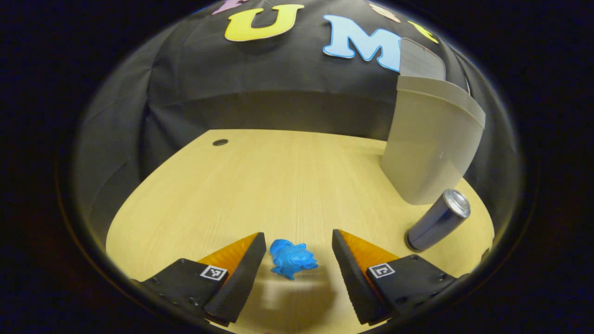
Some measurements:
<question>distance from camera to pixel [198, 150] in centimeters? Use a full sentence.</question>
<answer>The camera is separated from pixel [198, 150] by 39.7 cm.</answer>
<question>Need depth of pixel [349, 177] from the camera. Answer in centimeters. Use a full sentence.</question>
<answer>The distance between the camera and pixel [349, 177] comes out to 33.4 cm.</answer>
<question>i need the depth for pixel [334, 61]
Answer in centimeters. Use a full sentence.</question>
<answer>Pixel [334, 61] has a depth from the camera of 39.2 cm.</answer>
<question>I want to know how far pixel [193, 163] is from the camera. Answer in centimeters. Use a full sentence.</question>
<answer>The depth of pixel [193, 163] is 33.4 cm.</answer>
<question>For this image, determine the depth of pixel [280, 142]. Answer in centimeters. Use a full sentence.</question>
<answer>From the lens, pixel [280, 142] is about 47.3 cm away.</answer>
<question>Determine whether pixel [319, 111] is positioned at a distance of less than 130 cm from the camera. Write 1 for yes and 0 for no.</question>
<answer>1</answer>
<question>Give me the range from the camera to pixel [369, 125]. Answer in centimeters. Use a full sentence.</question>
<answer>The picture puts pixel [369, 125] at a depth of 53.9 cm.</answer>
